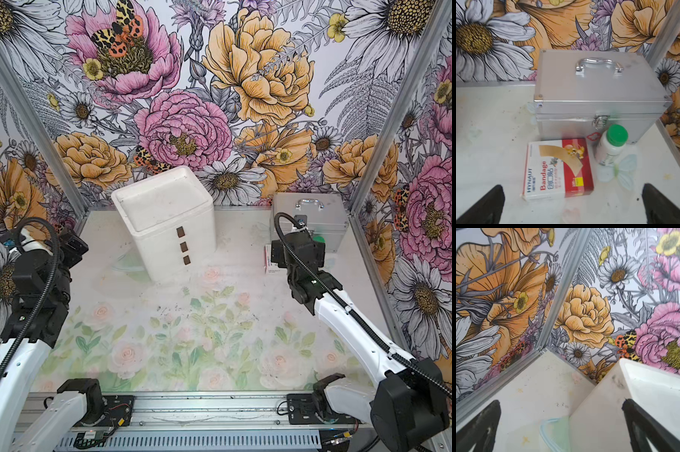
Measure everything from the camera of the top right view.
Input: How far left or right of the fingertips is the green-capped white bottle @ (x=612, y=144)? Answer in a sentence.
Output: The arm's lateral step to align the jaws with the green-capped white bottle @ (x=612, y=144) is 7.6 cm right.
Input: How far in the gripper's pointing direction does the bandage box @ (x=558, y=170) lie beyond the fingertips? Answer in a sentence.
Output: Moving straight along its axis, the tool tip reaches the level of the bandage box @ (x=558, y=170) after 13.8 cm.
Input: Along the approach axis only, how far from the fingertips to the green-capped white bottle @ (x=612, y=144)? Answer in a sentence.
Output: To be level with the green-capped white bottle @ (x=612, y=144), the gripper must still advance 15.3 cm.
